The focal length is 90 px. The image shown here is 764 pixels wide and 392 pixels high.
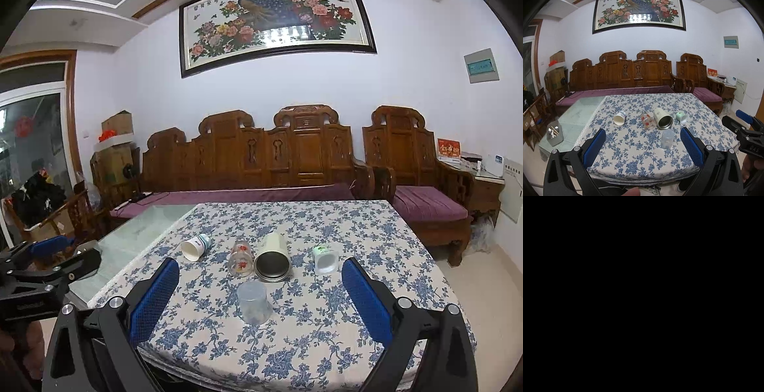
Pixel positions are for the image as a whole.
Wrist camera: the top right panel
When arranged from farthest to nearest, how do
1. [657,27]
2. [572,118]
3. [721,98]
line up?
[657,27]
[721,98]
[572,118]

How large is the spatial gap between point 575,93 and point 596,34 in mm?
1230

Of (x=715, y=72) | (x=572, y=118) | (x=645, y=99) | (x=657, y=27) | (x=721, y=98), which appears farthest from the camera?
(x=715, y=72)

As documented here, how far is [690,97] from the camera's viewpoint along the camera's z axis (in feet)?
2.966

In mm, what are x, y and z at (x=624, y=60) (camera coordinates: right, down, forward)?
(-338, -749, 1496)

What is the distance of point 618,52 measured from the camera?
4.724 ft

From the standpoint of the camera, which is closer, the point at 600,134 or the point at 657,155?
the point at 600,134

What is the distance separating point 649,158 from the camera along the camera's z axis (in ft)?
1.123

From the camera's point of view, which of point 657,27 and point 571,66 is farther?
point 571,66

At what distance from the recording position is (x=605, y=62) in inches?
58.69

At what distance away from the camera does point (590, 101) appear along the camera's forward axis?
0.855m

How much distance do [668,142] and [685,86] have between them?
34.54 inches

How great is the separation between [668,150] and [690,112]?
0.385m

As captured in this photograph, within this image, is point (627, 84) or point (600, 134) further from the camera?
point (627, 84)

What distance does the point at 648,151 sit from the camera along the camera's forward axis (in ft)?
1.247

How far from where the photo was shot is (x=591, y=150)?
0.233 feet

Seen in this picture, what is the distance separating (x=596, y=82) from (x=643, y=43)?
1135 mm

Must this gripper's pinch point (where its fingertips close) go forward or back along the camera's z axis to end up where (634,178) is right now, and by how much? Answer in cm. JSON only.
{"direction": "forward", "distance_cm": 14.8}

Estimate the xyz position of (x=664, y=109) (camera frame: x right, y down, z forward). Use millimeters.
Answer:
(164, 58, 696)

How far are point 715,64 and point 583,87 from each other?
9.513 feet

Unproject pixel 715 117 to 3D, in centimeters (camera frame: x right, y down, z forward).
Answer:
(56.2, 11.7, 55.8)

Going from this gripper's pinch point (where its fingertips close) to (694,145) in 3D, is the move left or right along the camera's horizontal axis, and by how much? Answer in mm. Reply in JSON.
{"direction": "right", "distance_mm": 50}

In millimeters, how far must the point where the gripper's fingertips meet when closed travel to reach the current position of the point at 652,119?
382

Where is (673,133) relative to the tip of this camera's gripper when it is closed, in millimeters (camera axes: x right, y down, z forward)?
(130, 98, 244)

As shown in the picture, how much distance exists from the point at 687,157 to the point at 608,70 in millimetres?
1684

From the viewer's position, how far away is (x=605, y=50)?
1.427 m

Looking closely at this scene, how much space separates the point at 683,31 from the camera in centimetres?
127.3
